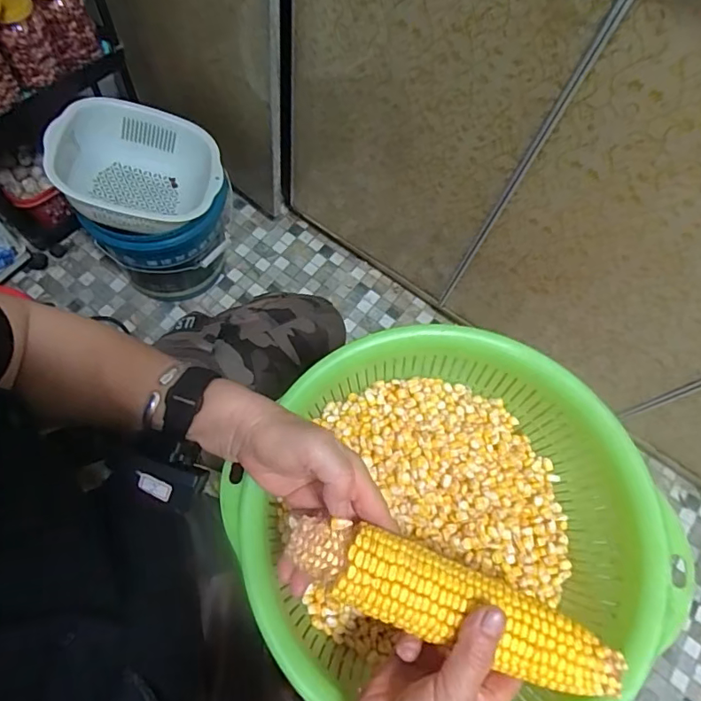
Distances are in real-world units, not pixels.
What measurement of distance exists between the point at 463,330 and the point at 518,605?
0.694 ft

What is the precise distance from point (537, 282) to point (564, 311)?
71mm

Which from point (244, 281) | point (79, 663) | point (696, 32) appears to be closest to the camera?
point (79, 663)

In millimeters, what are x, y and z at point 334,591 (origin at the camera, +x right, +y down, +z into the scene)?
(-11, 155, 330)

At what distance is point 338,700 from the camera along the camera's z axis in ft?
1.135

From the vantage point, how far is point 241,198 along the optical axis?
119.2cm

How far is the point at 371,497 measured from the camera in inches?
14.35

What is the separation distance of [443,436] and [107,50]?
934 millimetres

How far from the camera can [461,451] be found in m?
0.457

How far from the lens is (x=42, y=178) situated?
41.31 inches

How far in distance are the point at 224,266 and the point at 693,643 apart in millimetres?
1131

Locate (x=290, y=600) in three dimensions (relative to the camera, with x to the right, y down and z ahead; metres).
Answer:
(-0.047, 0.194, 0.395)

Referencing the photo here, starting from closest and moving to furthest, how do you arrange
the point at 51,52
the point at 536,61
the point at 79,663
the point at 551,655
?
1. the point at 79,663
2. the point at 551,655
3. the point at 536,61
4. the point at 51,52

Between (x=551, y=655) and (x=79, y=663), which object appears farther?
(x=551, y=655)

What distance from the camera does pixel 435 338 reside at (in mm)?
451

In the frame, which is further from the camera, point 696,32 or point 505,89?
point 505,89

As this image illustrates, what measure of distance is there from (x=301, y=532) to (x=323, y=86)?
2.442ft

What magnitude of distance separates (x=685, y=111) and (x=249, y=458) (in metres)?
0.556

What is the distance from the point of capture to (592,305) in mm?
831

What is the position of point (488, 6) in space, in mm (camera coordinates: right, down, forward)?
(152, -381, 571)

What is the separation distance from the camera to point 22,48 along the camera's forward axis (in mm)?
780

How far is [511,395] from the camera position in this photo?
0.477 metres
